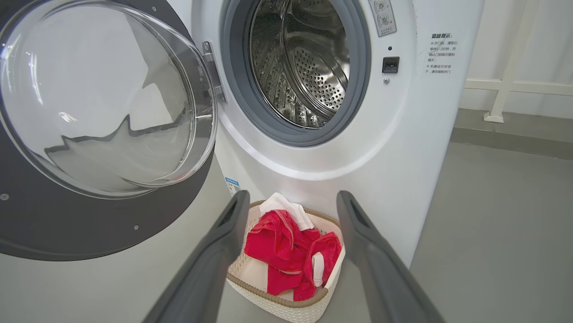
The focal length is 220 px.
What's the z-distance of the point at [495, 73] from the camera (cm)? 90.5 cm
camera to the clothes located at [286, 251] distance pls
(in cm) 47.5 cm
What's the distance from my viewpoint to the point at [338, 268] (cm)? 39.6 cm
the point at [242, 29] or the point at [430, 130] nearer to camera the point at [430, 130]
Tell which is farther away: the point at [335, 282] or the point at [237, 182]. the point at [237, 182]
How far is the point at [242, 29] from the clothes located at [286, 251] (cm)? 48.4 cm
